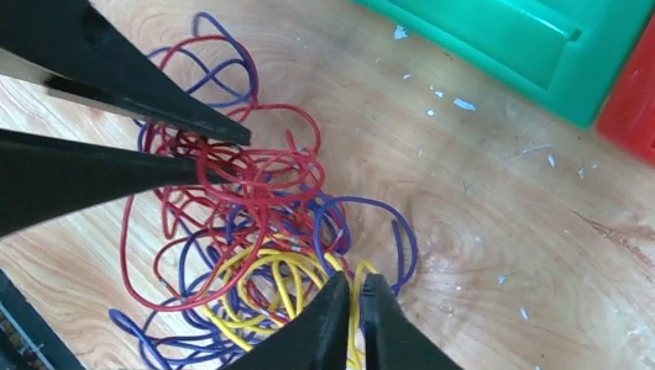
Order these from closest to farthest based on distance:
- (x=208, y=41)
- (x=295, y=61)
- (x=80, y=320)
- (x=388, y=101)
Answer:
1. (x=388, y=101)
2. (x=295, y=61)
3. (x=208, y=41)
4. (x=80, y=320)

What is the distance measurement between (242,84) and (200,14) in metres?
0.045

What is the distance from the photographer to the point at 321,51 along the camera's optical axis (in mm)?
229

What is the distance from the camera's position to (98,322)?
280 millimetres

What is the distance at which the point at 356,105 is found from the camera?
21.9 cm

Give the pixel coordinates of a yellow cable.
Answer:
(276, 283)

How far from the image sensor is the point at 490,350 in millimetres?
183

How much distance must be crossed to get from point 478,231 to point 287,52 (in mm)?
115

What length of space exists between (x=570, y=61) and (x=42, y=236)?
0.934ft

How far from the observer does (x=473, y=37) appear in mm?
161

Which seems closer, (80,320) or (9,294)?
(80,320)

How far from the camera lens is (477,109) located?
0.638ft

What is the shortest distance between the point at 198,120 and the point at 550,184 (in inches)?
4.67

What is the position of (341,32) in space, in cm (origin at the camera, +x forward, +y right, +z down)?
(22.6, 0.7, -6.3)

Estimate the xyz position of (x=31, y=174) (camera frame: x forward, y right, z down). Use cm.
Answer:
(11.7, -6.1, -0.2)

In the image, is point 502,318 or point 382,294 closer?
point 382,294

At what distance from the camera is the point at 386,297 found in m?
0.118

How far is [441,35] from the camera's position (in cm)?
16.9
